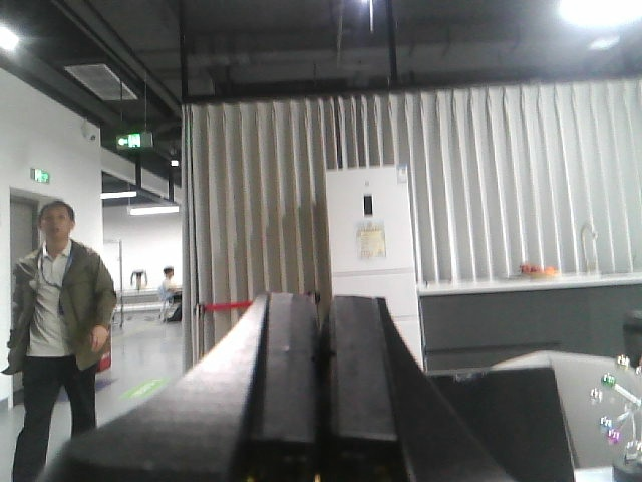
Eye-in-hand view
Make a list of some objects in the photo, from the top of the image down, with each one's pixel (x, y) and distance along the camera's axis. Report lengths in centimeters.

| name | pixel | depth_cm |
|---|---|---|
| white refrigerator | [371, 245] | 352.9 |
| black monitor | [517, 414] | 85.6 |

